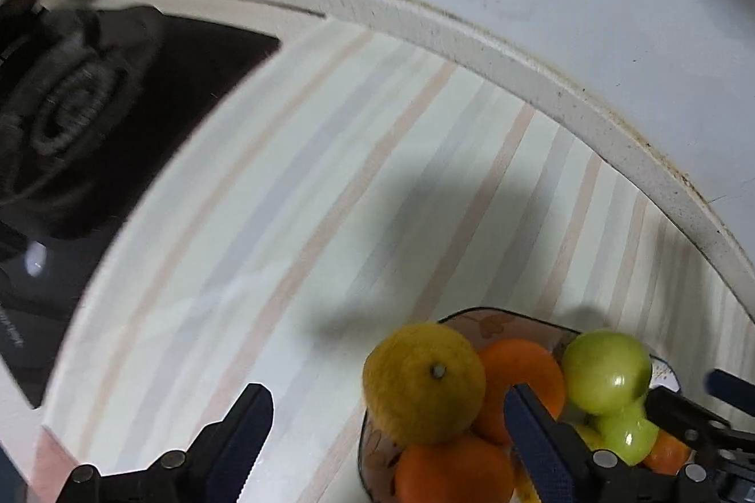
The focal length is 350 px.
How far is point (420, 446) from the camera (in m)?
0.16
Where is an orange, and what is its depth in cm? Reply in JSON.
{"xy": [458, 482], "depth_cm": 14.6}
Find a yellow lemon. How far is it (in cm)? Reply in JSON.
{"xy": [423, 378], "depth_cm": 13.7}
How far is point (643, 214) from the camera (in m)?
0.27
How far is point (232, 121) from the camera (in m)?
0.24
